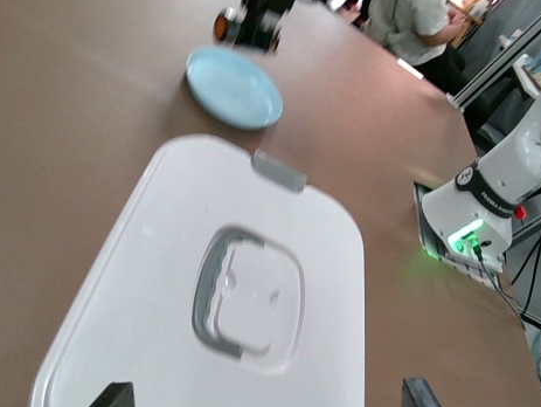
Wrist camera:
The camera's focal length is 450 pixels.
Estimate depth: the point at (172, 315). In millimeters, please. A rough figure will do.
326mm
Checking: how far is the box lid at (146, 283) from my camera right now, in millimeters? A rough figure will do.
331mm
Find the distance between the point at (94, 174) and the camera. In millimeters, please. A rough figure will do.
570mm
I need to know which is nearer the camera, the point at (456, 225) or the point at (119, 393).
the point at (119, 393)
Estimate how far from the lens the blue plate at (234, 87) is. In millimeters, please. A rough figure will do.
837mm
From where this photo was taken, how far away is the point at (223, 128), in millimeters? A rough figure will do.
762mm
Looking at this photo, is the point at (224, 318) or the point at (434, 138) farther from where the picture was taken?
the point at (434, 138)
